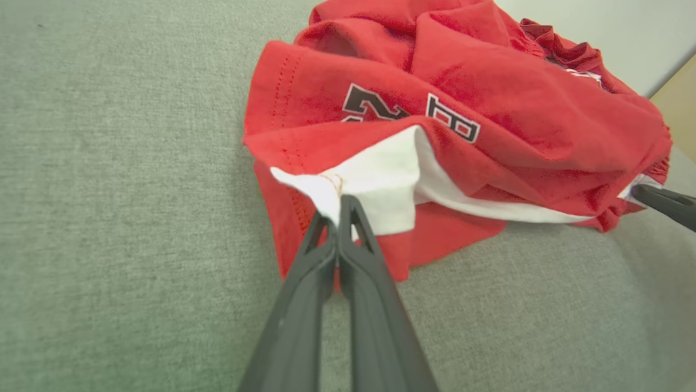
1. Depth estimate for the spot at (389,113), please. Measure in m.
0.137 m
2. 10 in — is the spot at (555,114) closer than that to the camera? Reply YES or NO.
YES
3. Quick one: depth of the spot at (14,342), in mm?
81 mm
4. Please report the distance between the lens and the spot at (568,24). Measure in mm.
746 mm
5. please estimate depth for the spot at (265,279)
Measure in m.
0.118 m
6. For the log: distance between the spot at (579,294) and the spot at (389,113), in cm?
15.1 cm
